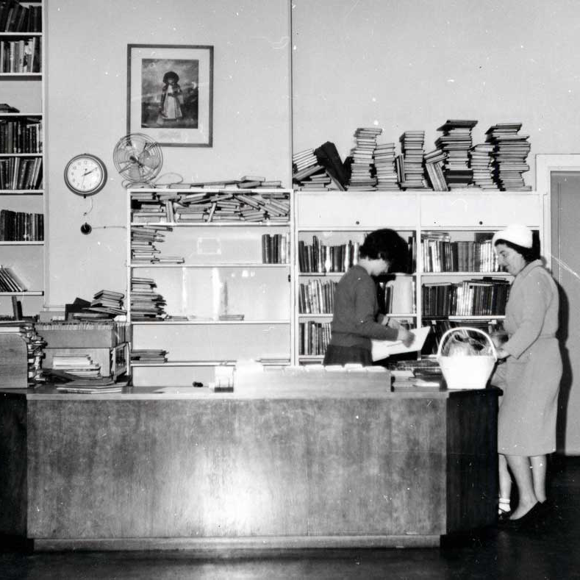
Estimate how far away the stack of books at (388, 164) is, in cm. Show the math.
Opposite edges: (384, 143), (389, 191)
Real size ≈ 36.3 cm
Size in the image = sqrt((389 - 384)^2 + (191 - 143)^2) = 48 px
Focal length ≈ 840 px
Distance = focal length * real size / size in the image = 840 * 36.3 / 48 = 635.2 cm
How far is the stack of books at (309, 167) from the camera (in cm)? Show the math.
Opposite edges: (306, 149), (306, 180)
Real size ≈ 23.9 cm
Size in the image = 180 - 149 = 31 px
Distance = focal length * real size / size in the image = 840 * 23.9 / 31 = 647.6 cm
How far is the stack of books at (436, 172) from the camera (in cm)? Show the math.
Opposite edges: (434, 149), (438, 191)
Real size ≈ 32.0 cm
Size in the image = sqrt((438 - 434)^2 + (191 - 149)^2) = 42 px
Distance = focal length * real size / size in the image = 840 * 32.0 / 42 = 640.0 cm
